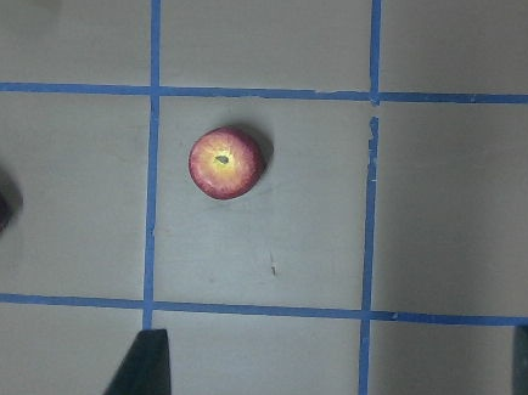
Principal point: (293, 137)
x, y, z in mm of the red apple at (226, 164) relative to the camera (x forward, y left, z up)?
Answer: (552, 66, -27)
